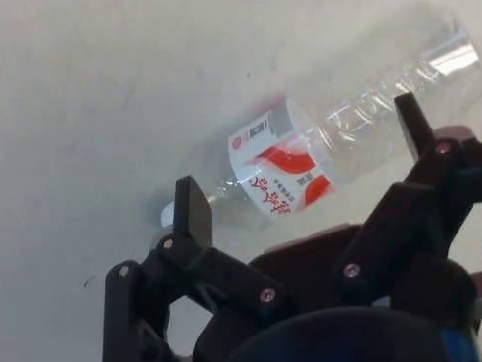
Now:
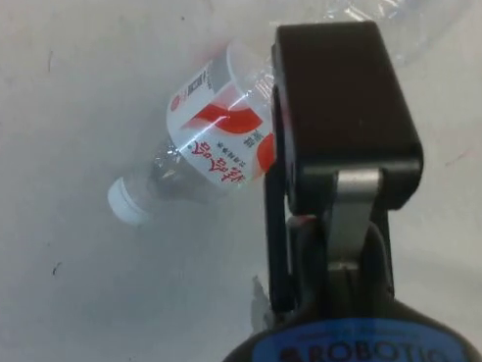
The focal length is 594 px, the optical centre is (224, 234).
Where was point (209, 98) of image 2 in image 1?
[271, 142]
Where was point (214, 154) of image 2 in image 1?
[269, 188]
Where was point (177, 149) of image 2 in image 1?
[238, 182]
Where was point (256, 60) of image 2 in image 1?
[306, 114]
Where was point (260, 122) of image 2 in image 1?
[313, 165]
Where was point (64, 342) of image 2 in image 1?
[80, 354]
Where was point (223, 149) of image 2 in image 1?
[278, 185]
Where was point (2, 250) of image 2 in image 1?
[44, 261]
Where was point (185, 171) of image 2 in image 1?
[242, 200]
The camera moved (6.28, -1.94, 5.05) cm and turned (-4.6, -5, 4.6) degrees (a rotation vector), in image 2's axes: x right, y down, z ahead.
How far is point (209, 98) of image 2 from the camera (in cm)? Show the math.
In image 1: (271, 142)
Lens distortion: small
Corrected for the turn = (271, 142) rotated by (4.6, 5, -4.6) degrees = (315, 86)
Shift in x = 315 - 209 = 106 px
Pixels from centre = 315 - 224 = 91 px
Depth = (focal length * move right - pixels from centre * move ahead) / shift = (594 * 6.28 - 91 * 5.05) / 106 = (3730.32 - 459.55) / 106 = 3270.77 / 106 = 30.9 cm
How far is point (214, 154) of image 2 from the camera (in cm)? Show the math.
In image 1: (269, 188)
Lens distortion: small
Corrected for the turn = (269, 188) rotated by (4.6, 5, -4.6) degrees = (316, 133)
Shift in x = 316 - 214 = 102 px
Pixels from centre = 316 - 224 = 92 px
Depth = (focal length * move right - pixels from centre * move ahead) / shift = (594 * 6.28 - 92 * 5.05) / 102 = (3730.32 - 464.6) / 102 = 3265.72 / 102 = 32.0 cm
